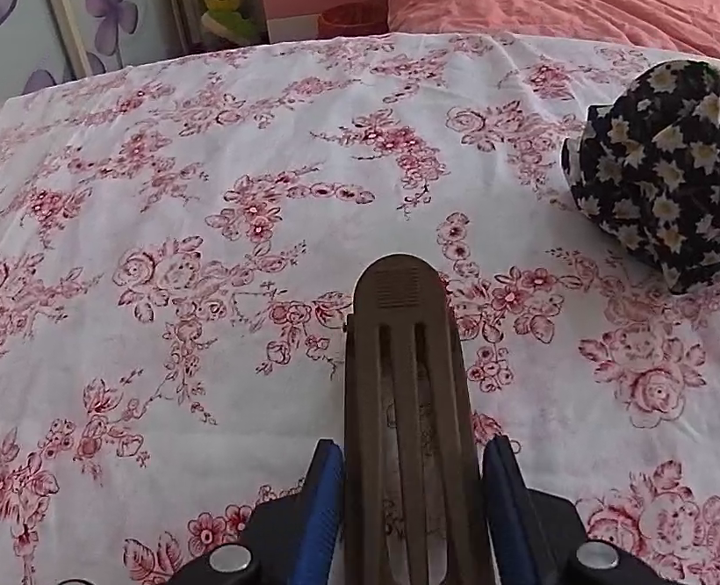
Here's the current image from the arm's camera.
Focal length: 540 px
sensor-to-brown hair clip seen at (409, 478) distance (cm) ... 11
the flowery sheet seen at (67, 293) camera distance (cm) ... 18
the spot at pixel (604, 544) camera distance (cm) ... 7
the spot at pixel (358, 254) depth estimate (cm) ... 18
camera depth of the spot at pixel (97, 565) (cm) ... 11
